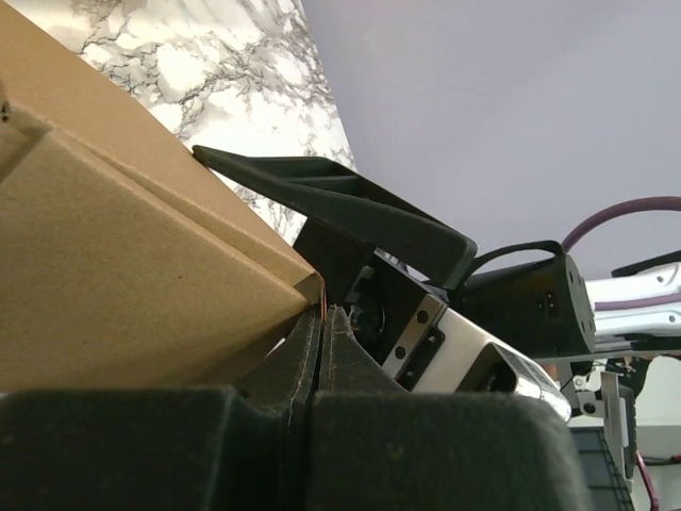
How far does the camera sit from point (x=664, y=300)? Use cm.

34.8

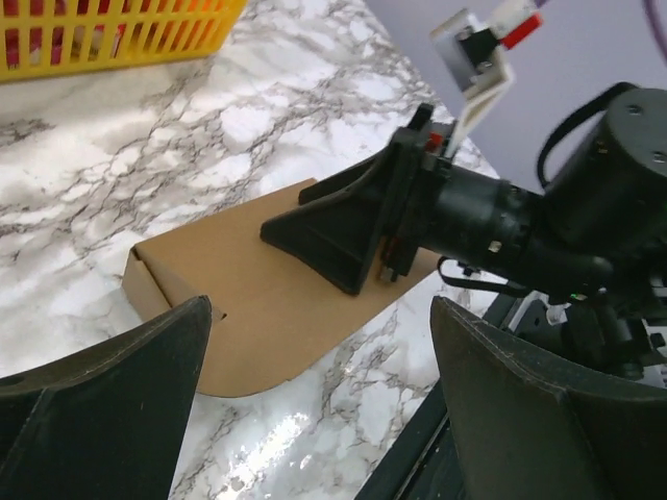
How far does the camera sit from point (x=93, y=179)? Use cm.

31.6

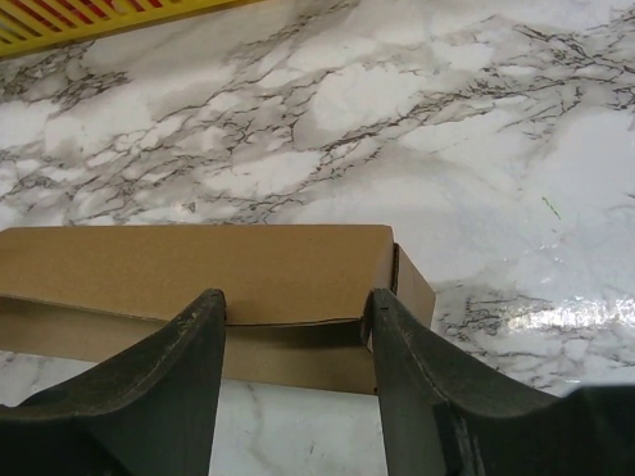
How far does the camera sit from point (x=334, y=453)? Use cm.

24.6

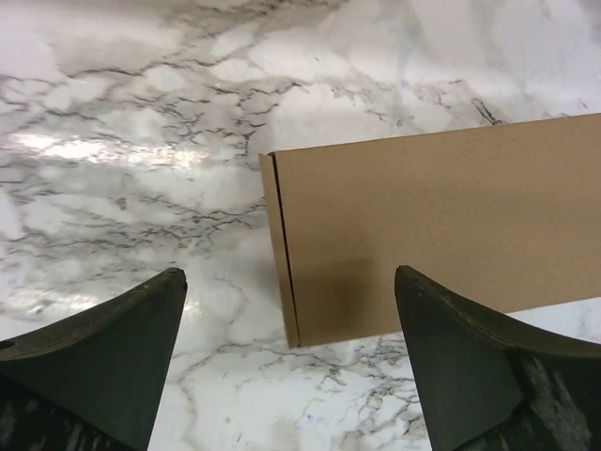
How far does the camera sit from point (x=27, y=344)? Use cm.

7.6

